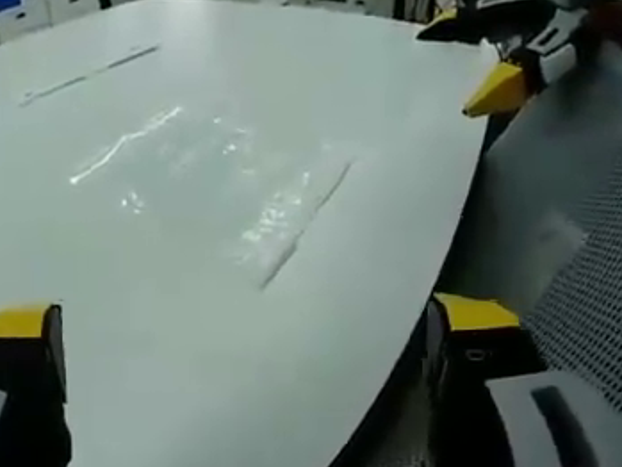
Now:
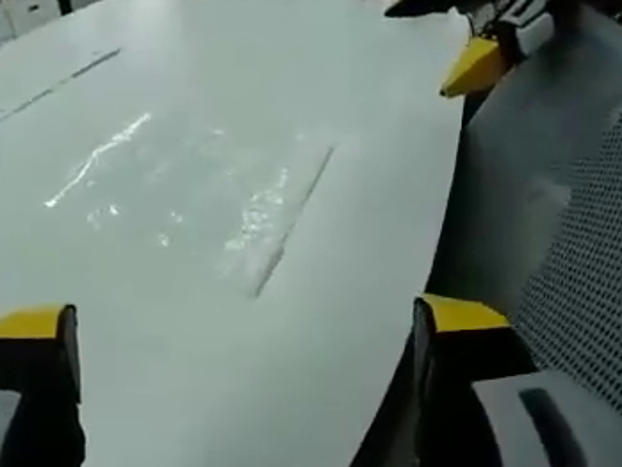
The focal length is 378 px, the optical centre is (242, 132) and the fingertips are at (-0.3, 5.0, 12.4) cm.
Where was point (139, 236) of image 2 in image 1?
[157, 225]
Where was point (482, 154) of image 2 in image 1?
[498, 175]
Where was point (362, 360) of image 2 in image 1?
[366, 369]
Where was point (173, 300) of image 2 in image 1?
[184, 286]
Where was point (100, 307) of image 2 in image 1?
[110, 289]
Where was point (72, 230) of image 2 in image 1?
[90, 212]
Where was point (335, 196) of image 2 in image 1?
[352, 205]
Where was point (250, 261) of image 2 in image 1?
[264, 253]
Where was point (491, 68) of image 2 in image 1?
[514, 91]
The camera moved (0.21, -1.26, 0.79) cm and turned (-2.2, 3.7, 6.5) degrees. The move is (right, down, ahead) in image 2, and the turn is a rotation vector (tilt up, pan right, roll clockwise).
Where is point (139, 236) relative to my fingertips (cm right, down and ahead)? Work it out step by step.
In image 1: (157, 225)
Lens distortion: too large to triangulate
Estimated depth ≈ 27.8 cm
Right of the camera ≈ -8.0 cm
Down from the camera ≈ 8.0 cm
Offset = (right, down, depth) − fingertips = (-8.0, 8.0, 27.8) − (-0.3, 5.0, 12.4) = (-7.7, 3.0, 15.4) cm
If I closed now, would that point be between the fingertips? no
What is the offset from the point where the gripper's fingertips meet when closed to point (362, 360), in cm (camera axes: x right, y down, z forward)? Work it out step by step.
In image 1: (366, 369)
Lens distortion: too large to triangulate
Estimated depth ≈ 17.1 cm
Right of the camera ≈ 6.5 cm
Down from the camera ≈ 12.4 cm
Offset = (right, down, depth) − fingertips = (6.5, 12.4, 17.1) − (-0.3, 5.0, 12.4) = (6.8, 7.4, 4.7) cm
If I closed now, would that point be between the fingertips? no
